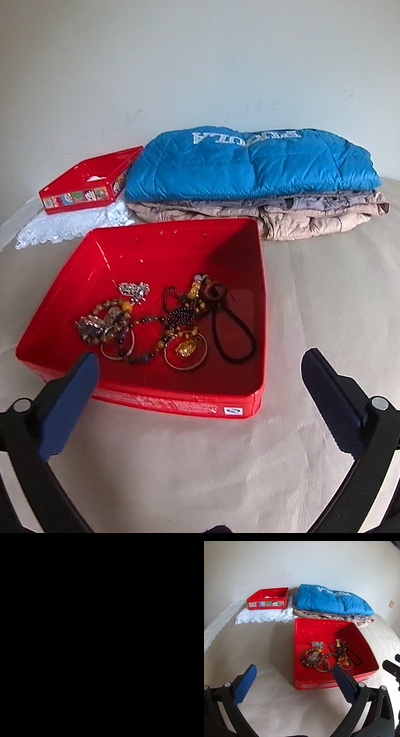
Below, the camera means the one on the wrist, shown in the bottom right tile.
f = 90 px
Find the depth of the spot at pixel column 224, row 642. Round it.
about 0.30 m
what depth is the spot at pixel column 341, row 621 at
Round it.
about 0.35 m
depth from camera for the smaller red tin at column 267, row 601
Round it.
about 0.44 m
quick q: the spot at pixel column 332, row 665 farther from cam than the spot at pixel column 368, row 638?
no
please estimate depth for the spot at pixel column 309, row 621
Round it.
about 0.34 m
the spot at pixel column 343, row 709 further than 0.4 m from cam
no
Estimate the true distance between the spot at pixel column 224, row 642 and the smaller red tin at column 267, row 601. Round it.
about 0.30 m
